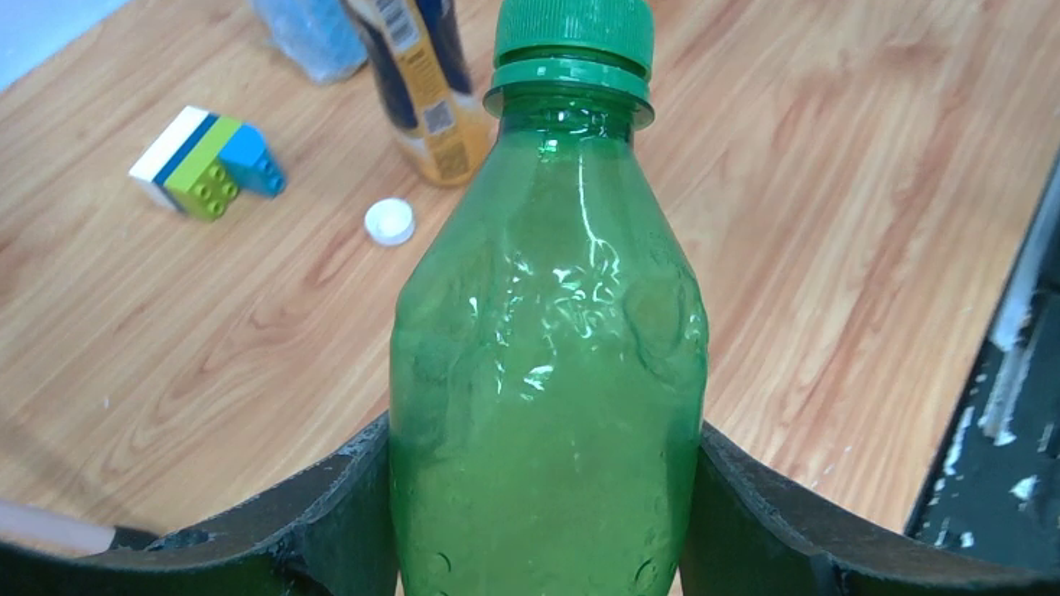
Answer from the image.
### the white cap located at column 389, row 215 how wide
32 mm

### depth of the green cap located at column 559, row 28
101 mm

